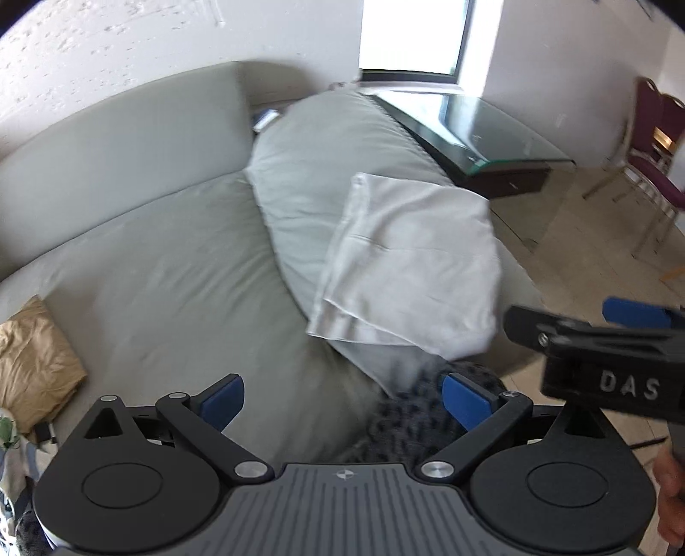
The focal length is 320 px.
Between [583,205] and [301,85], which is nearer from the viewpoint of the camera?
[301,85]

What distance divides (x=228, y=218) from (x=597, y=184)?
1985mm

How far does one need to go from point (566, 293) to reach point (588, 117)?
1.11 meters

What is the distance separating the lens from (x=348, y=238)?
1.402ft

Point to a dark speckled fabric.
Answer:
(424, 411)

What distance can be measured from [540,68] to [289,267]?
1.23 metres

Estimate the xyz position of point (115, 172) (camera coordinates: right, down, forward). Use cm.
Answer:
(-51.3, -27.5, 52.1)

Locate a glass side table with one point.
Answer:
[492,141]

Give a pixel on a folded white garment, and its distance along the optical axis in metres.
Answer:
(411, 261), 0.376 metres

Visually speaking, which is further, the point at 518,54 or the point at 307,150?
the point at 518,54

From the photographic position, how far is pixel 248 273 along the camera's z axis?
17.75 inches

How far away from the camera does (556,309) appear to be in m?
0.87

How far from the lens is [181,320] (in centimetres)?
39.0

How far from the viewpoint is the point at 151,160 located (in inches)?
21.53

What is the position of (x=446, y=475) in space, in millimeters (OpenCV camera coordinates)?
(21, 38, 56)

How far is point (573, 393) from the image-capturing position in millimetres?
78

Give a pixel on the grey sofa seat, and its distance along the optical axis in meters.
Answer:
(171, 274), 0.449 meters

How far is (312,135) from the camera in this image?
56.4 centimetres

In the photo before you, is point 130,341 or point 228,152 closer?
point 130,341

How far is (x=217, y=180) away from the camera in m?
0.61

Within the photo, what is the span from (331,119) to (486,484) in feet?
2.19

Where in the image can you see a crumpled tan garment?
(34, 347)
